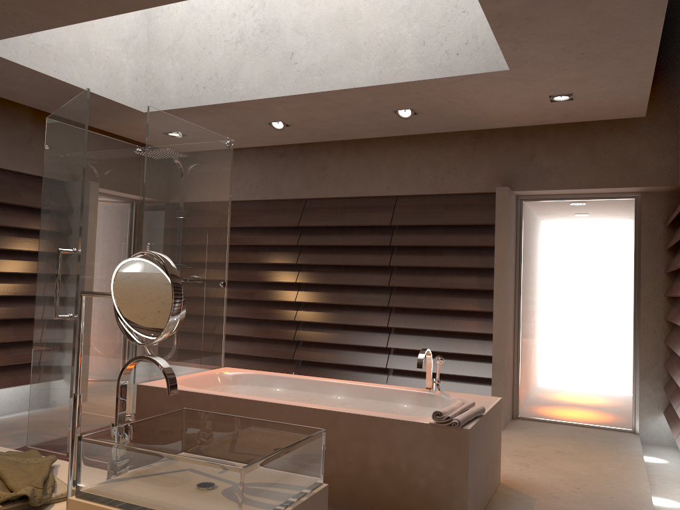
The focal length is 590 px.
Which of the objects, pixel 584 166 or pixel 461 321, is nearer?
pixel 584 166

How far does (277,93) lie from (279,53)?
0.30 metres

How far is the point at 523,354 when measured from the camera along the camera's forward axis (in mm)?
5273

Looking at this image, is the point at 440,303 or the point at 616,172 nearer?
the point at 616,172

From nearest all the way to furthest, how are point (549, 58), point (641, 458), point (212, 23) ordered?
point (549, 58) < point (641, 458) < point (212, 23)

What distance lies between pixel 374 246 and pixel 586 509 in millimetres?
3064

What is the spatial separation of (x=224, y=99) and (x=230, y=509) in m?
3.90

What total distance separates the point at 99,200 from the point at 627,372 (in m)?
4.46

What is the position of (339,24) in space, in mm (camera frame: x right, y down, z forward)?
(-7, -1625, 4146)

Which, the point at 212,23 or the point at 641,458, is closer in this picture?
the point at 641,458

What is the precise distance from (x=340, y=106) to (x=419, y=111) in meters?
0.61

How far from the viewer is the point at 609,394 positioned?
4966 mm

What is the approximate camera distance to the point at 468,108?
175 inches

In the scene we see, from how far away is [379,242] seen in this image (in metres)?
5.54

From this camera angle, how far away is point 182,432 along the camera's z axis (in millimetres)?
1508

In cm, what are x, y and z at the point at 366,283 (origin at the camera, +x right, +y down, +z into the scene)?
(25, 27, 556)

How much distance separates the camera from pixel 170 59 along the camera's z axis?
477cm

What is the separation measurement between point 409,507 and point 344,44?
3.00m

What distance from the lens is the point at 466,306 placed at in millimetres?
5160

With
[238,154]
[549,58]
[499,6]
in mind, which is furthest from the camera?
[238,154]

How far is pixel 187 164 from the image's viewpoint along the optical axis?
3965 millimetres

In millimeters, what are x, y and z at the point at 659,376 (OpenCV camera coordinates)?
(2598, 992, 4795)

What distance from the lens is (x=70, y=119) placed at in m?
3.56
